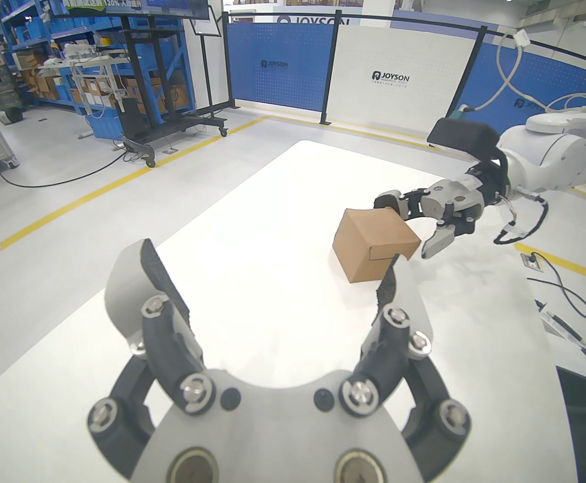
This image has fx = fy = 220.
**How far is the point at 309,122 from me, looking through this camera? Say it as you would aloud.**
Three hundred five centimetres

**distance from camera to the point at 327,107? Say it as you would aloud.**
Two hundred eighty-seven centimetres

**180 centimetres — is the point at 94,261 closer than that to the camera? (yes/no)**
Yes

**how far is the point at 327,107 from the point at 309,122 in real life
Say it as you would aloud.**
Thirty centimetres

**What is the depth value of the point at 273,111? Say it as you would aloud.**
Three hundred twenty-nine centimetres

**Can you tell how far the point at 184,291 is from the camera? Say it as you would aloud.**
Twenty-nine centimetres

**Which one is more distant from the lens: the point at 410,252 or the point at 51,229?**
The point at 51,229

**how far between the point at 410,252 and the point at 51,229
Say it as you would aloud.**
One hundred eighty-five centimetres

